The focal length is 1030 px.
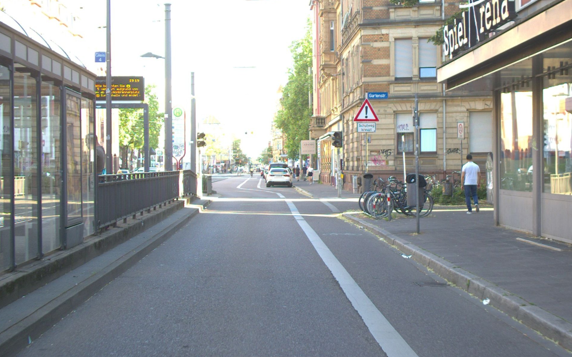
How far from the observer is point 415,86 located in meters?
50.8

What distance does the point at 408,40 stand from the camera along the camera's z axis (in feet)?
167

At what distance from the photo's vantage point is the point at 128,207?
63.0ft

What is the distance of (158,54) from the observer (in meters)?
32.5

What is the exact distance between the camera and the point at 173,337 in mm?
9341

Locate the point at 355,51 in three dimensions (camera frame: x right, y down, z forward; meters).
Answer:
(4.05, -7.40, 59.98)

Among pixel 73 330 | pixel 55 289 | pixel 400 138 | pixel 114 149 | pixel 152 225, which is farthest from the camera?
pixel 400 138

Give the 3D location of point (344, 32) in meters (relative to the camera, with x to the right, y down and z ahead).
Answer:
(3.87, -9.64, 68.21)

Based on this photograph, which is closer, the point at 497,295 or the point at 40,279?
the point at 40,279

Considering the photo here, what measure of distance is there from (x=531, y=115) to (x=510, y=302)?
32.3 ft

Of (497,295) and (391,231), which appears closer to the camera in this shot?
(497,295)

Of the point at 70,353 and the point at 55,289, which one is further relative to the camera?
the point at 55,289

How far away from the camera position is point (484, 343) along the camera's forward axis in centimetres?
915

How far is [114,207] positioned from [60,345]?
344 inches

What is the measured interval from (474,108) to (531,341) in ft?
136

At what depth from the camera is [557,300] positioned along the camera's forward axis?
36.5ft

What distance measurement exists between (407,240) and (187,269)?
5880 mm

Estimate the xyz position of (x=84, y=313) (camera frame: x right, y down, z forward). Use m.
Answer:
(-2.11, 1.41, 10.78)

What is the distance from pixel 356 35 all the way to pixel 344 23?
9.12 meters

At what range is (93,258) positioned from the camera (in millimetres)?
14384

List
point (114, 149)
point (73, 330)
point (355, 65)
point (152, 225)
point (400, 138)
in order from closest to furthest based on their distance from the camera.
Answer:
point (73, 330)
point (114, 149)
point (152, 225)
point (400, 138)
point (355, 65)

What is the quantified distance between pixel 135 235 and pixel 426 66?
33.9m

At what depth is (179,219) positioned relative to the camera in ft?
88.6
